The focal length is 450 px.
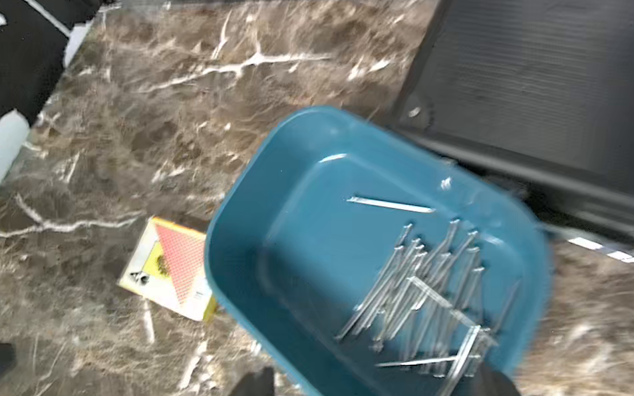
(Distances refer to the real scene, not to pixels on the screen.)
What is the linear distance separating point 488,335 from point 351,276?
113mm

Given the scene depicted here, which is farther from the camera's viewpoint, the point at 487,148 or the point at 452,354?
the point at 452,354

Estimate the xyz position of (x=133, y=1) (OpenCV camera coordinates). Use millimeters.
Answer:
(-277, -282, 688)

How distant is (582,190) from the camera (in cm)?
26.2

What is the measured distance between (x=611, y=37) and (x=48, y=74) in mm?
751

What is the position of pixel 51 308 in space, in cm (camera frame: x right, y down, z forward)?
(-27.4, 10.3, 52.5)

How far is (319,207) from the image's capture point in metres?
0.409

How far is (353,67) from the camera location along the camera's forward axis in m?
0.454

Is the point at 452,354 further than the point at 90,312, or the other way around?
the point at 90,312

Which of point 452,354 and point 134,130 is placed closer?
point 452,354

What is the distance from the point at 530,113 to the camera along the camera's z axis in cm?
29.2

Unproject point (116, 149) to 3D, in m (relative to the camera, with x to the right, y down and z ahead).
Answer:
(-0.240, -0.059, 0.576)

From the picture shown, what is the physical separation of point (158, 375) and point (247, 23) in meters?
0.369

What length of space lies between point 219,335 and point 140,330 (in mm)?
90

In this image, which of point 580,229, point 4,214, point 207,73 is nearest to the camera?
point 580,229

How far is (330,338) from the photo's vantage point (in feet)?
1.210

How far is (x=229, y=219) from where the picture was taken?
382 millimetres

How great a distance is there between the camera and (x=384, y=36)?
450mm

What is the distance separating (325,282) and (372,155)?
0.106 metres

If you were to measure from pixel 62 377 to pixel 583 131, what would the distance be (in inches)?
19.84

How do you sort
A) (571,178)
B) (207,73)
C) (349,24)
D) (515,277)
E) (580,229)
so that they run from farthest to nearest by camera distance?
(207,73) > (349,24) > (515,277) > (580,229) > (571,178)

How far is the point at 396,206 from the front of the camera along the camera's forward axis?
374mm

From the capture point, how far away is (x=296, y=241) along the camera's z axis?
40.9 centimetres
